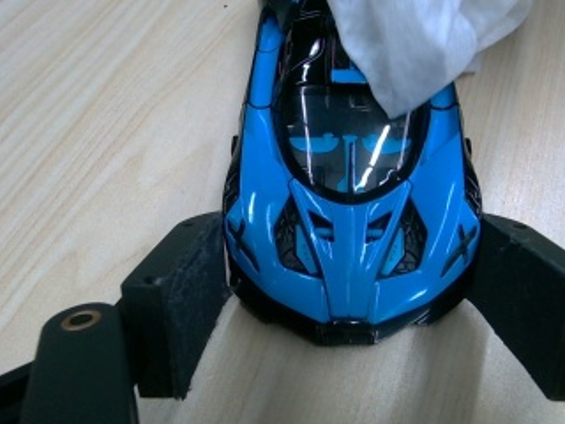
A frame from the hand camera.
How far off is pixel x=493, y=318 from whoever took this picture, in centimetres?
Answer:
Estimated at 8.0 centimetres.
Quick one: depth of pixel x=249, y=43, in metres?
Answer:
About 0.161 metres from the camera.
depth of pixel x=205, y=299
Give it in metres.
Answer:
I'd say 0.083 metres.
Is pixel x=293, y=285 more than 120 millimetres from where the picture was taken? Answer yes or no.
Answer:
No
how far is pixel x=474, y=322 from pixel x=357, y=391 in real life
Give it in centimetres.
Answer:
I'd say 3.8 centimetres.
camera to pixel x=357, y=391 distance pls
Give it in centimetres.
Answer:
It's 10.0 centimetres away.
